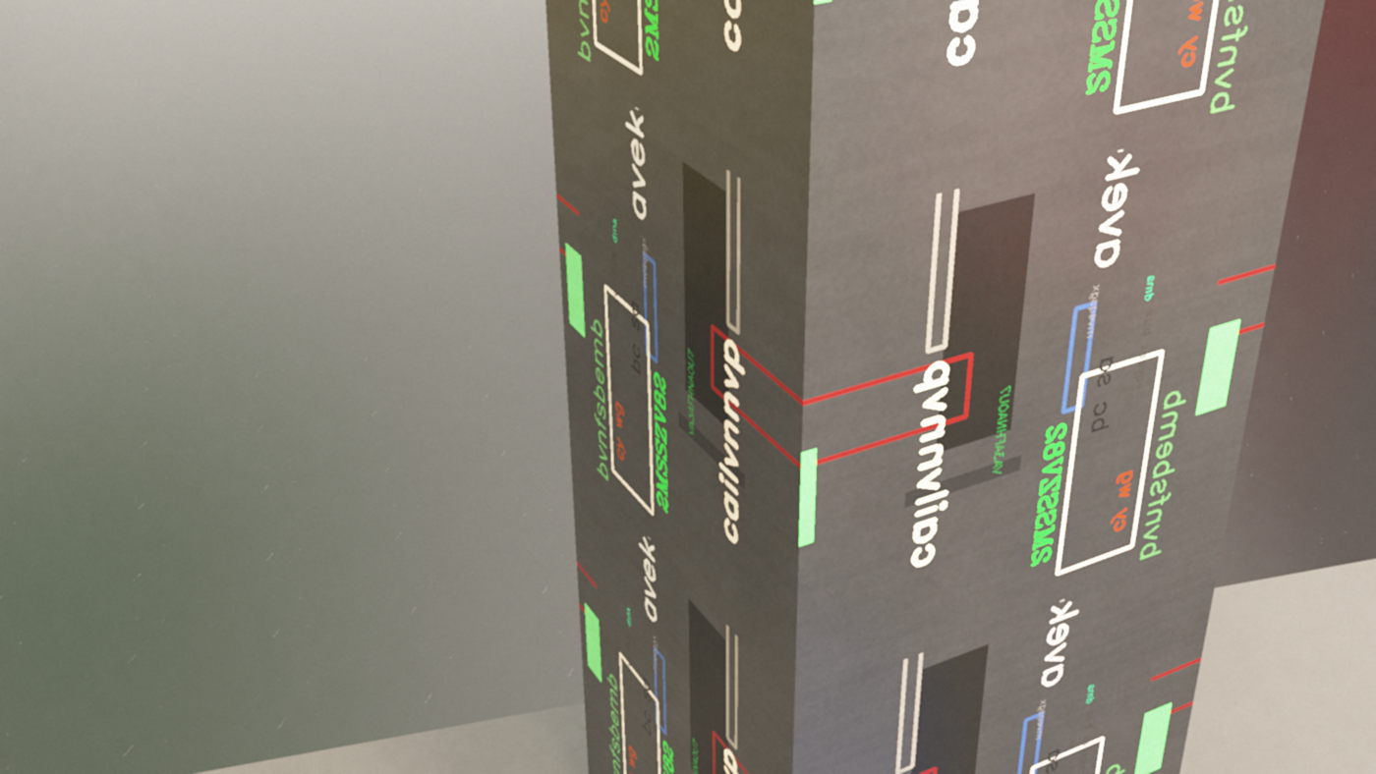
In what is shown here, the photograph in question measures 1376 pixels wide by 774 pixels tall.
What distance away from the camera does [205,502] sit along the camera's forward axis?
6.663ft

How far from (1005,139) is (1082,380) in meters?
0.039

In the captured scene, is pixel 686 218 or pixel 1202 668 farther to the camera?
pixel 1202 668

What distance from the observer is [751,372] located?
0.196m

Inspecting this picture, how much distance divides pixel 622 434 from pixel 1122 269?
0.252ft

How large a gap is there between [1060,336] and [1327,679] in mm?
169

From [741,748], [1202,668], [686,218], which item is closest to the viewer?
[686,218]

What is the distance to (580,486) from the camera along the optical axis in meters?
0.261

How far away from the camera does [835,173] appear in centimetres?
17.4

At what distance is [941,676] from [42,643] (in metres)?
1.756

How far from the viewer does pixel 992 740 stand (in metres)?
0.233

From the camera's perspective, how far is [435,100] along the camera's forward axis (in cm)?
328.0

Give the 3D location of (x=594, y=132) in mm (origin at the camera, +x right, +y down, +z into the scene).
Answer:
(-13, -35, 221)

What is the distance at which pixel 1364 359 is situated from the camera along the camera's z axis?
2.316m

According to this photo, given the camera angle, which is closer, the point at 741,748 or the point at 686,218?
the point at 686,218

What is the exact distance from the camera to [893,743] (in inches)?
8.74

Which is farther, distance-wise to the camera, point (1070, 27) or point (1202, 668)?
point (1202, 668)

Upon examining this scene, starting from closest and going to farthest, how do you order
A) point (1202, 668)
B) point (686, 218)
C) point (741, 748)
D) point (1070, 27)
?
point (1070, 27) → point (686, 218) → point (741, 748) → point (1202, 668)

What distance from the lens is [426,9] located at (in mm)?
3818

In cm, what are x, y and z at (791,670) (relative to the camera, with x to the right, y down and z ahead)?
(1.3, 3.6, 20.7)

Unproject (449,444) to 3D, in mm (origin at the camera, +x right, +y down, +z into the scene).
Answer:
(-314, 76, 2143)

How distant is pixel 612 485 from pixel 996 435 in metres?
0.067

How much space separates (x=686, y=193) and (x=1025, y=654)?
82 mm
